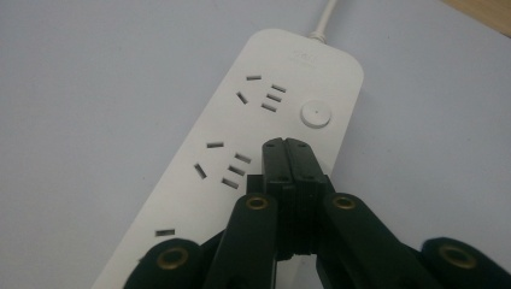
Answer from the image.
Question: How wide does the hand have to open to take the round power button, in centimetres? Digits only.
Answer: 1.4

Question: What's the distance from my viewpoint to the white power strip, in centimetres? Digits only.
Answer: 13.1

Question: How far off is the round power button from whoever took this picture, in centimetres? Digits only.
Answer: 12.6

